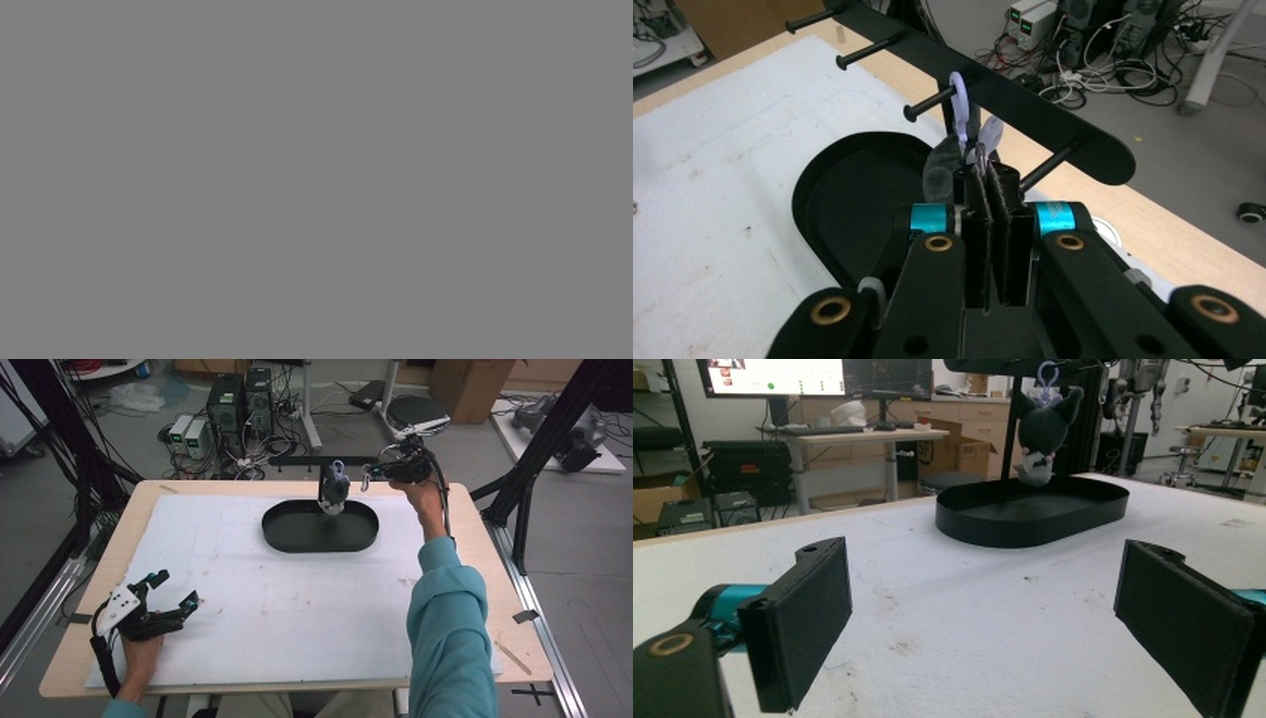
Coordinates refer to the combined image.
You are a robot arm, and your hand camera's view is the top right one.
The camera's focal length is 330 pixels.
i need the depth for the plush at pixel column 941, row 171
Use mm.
173 millimeters

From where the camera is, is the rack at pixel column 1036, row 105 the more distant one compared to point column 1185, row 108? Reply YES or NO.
NO

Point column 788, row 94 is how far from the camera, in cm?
47.7 centimeters

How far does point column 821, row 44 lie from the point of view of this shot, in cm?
55.4 centimeters

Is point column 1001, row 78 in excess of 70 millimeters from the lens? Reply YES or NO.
YES

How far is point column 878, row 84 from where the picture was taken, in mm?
476 millimeters

